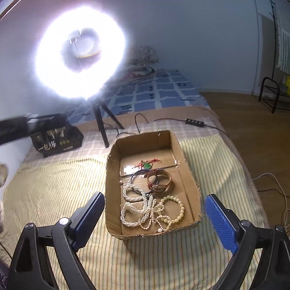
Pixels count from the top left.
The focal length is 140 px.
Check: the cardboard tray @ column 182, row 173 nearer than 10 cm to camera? no
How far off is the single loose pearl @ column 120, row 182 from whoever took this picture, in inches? 13.5 in
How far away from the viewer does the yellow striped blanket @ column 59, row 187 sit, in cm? 37.3 cm
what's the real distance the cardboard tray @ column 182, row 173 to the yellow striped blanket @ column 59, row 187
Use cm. 38.5 cm
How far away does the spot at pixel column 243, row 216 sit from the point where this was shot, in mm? 214 mm
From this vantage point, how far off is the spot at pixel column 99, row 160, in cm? 42.4 cm
